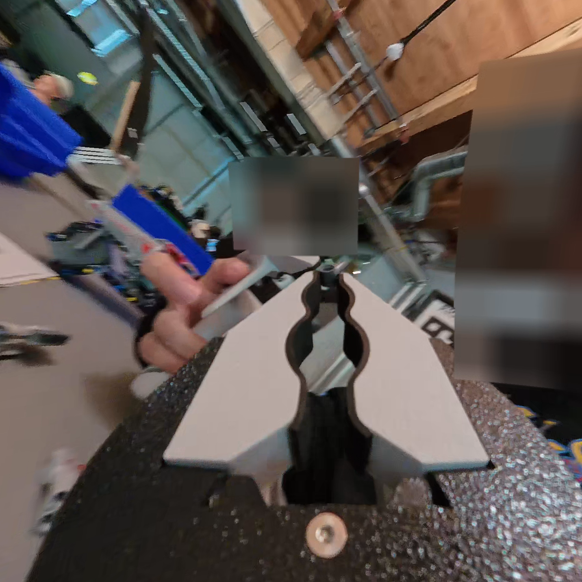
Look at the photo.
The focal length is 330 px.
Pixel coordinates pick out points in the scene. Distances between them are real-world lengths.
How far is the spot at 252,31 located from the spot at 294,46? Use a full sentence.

Measured in 3D, the distance from the spot at 252,31 to the spot at 294,46 is 0.8 m.

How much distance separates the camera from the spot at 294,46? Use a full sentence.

Seen from the camera, the spot at 294,46 lies at a depth of 3.9 m.

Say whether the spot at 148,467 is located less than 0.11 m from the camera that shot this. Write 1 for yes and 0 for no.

1

